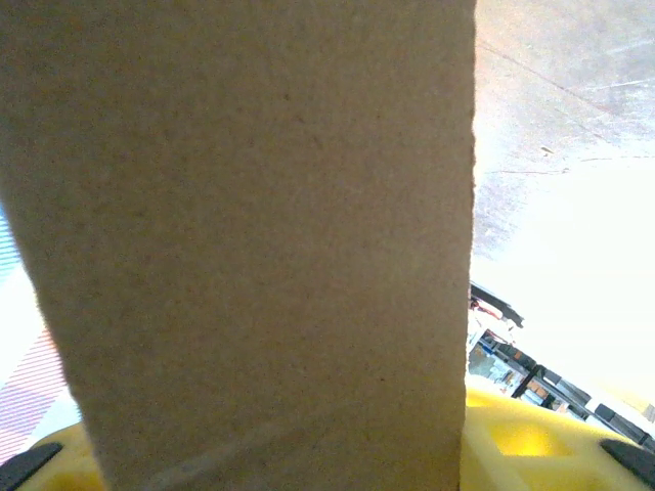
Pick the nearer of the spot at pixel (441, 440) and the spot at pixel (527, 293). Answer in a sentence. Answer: The spot at pixel (441, 440) is closer to the camera.
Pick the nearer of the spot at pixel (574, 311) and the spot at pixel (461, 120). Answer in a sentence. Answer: The spot at pixel (461, 120) is closer to the camera.
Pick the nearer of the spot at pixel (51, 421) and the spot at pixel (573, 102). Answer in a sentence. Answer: The spot at pixel (573, 102) is closer to the camera.
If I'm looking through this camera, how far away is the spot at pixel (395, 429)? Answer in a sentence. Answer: Its depth is about 62 mm.
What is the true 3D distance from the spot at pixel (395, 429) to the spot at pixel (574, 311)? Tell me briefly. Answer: About 268 mm.
